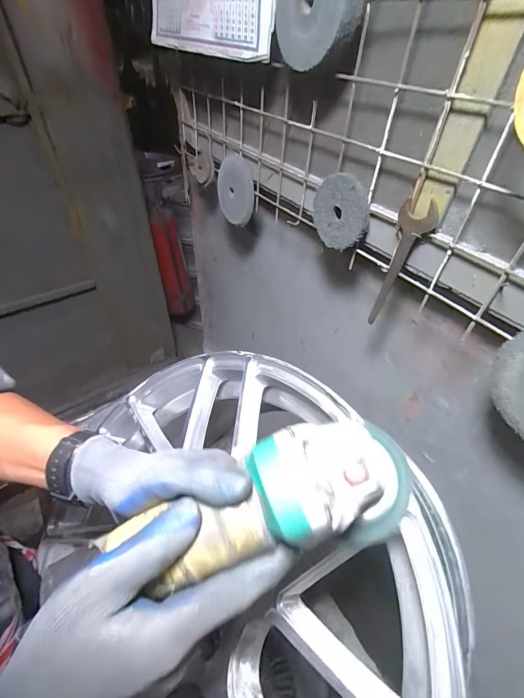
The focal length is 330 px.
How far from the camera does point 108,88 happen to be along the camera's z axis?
919 mm

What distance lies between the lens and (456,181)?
0.297 meters

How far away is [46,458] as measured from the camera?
28.7 centimetres

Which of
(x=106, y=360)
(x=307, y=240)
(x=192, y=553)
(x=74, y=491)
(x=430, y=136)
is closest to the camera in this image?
(x=192, y=553)

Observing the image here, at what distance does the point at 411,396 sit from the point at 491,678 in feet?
1.682

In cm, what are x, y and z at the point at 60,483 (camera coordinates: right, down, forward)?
(-16.7, 11.1, 27.1)

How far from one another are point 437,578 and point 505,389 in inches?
7.21

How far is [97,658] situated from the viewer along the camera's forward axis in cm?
16.7

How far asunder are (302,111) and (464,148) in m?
0.222

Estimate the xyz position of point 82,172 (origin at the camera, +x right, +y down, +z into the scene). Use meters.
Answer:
(-0.571, -0.560, 1.044)

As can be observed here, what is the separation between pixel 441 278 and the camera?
34.1 centimetres

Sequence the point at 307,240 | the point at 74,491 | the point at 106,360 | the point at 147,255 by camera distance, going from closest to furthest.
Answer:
the point at 74,491, the point at 307,240, the point at 147,255, the point at 106,360

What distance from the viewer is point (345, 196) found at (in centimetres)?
37.6

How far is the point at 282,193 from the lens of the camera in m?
0.490

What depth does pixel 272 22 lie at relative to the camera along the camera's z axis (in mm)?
350

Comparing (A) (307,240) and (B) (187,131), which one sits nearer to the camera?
(A) (307,240)

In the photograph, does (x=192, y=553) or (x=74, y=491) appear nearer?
(x=192, y=553)

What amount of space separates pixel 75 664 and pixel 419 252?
16.30 inches

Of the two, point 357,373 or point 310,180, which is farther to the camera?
point 357,373

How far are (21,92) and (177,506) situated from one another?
3.659ft

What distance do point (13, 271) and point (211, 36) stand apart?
0.996 meters

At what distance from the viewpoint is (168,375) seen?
0.474 meters

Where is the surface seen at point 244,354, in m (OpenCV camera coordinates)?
(-0.021, 0.007, 0.412)
